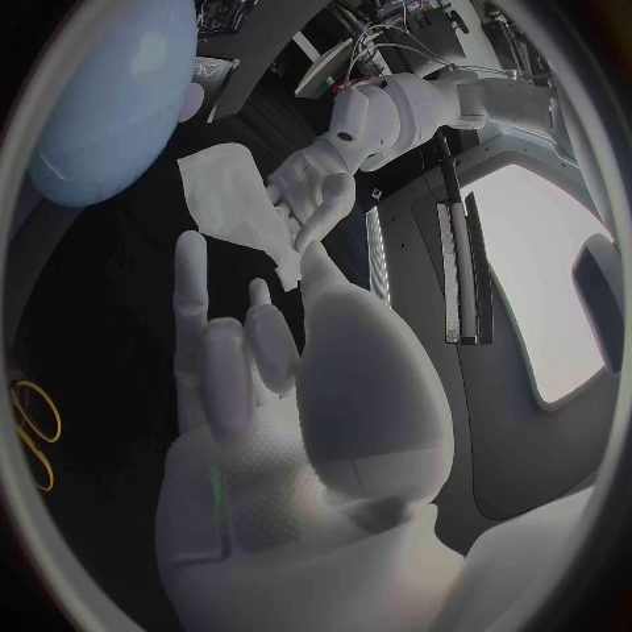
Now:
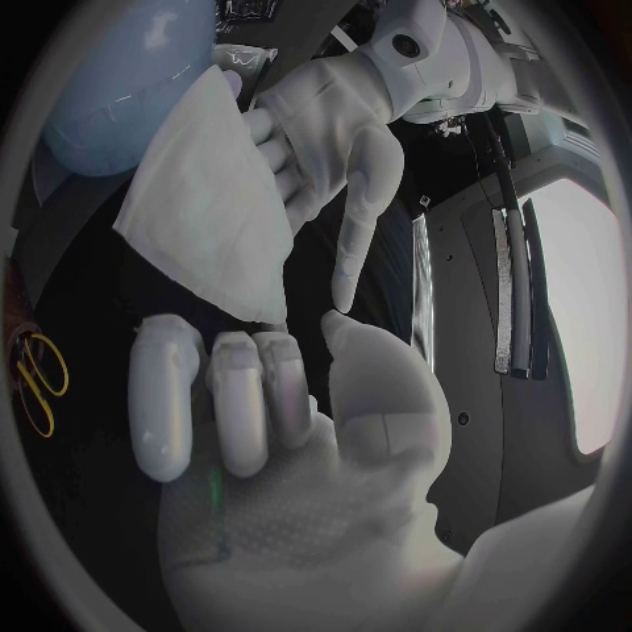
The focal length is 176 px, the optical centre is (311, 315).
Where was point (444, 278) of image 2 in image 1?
[397, 264]
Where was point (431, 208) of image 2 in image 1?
[382, 200]
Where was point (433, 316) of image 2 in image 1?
[390, 299]
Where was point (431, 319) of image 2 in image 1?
[387, 301]
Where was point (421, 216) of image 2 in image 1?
[374, 208]
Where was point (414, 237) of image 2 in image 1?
[367, 228]
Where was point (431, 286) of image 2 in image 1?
[386, 273]
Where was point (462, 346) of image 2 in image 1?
[420, 325]
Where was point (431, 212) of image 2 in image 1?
[383, 204]
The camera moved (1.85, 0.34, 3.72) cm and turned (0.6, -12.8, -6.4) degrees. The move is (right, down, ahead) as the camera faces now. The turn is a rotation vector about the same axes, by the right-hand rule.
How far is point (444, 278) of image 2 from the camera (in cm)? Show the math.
Same point in image 1: (397, 264)
Lens distortion: too large to triangulate
Estimated depth ~ 150.1 cm
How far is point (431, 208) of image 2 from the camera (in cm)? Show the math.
Same point in image 1: (382, 200)
Lens distortion: too large to triangulate
Estimated depth ~ 212.1 cm
